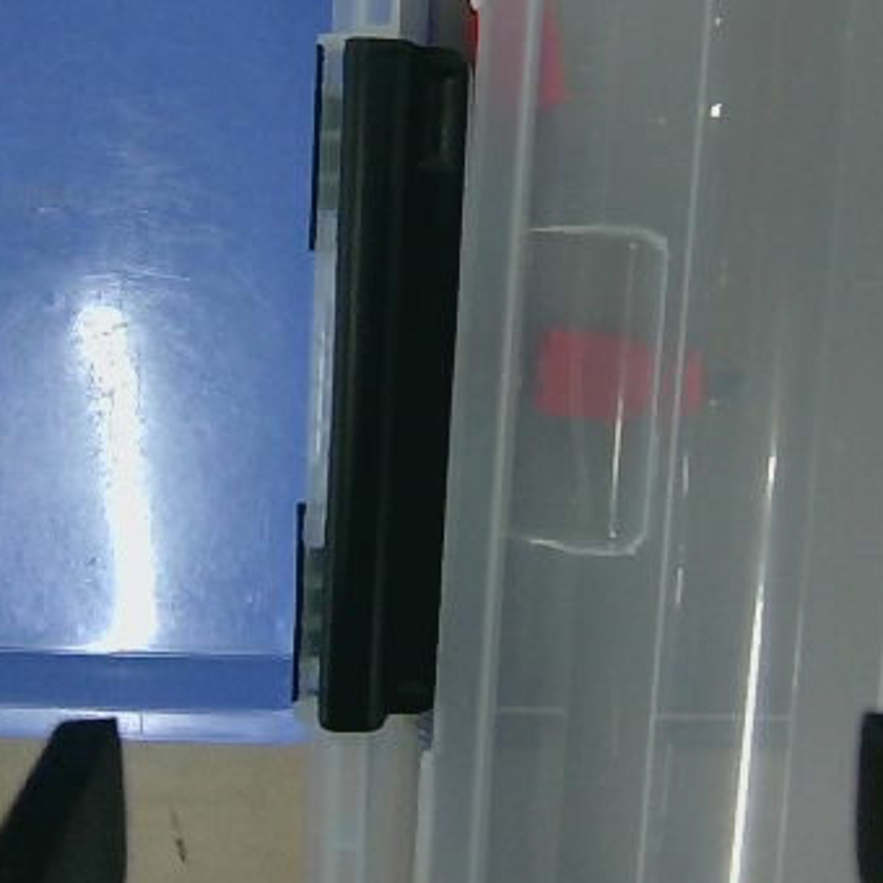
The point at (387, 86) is 17 cm above the tabletop.
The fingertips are 32 cm off the tabletop.
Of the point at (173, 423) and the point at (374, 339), the point at (173, 423) is lower.
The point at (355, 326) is 17 cm above the tabletop.
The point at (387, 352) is 17 cm above the tabletop.
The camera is 48 cm above the tabletop.
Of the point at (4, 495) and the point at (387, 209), the point at (387, 209) is higher.
